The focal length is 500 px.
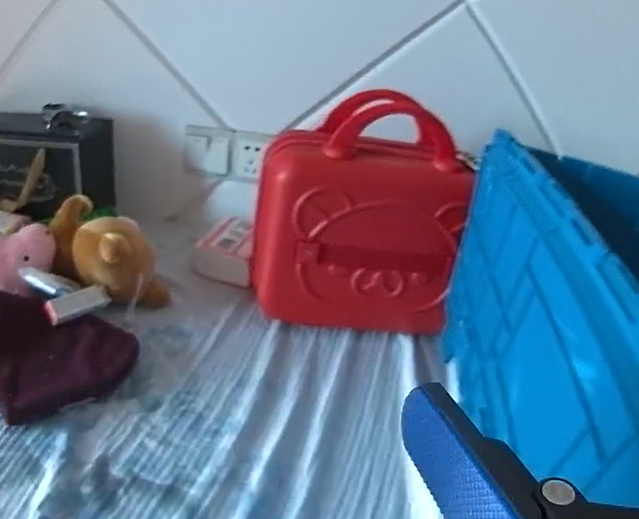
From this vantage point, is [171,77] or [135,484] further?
[171,77]

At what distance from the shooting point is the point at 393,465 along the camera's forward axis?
1.629ft

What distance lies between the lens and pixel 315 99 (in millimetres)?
790

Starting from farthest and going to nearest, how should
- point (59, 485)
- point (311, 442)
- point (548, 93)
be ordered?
point (548, 93), point (311, 442), point (59, 485)

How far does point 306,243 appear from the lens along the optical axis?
591 mm

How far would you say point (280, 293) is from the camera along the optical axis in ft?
2.048

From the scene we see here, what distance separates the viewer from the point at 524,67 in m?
0.672

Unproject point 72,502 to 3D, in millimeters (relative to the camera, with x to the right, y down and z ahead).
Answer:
(-200, 216, 355)

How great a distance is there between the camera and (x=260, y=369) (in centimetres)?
57.1

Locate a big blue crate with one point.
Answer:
[612,360]

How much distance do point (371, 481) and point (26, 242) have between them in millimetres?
513

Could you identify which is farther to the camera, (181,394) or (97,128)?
(97,128)

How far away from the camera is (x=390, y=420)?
1.810 feet

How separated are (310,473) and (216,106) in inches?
25.08

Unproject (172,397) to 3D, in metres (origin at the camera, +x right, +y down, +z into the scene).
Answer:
(-0.151, 0.148, 0.498)

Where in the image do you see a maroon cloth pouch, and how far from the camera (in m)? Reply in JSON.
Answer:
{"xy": [48, 360], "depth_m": 0.466}

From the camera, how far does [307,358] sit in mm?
609

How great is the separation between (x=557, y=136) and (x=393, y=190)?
33.8cm

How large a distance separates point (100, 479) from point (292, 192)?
0.365 metres
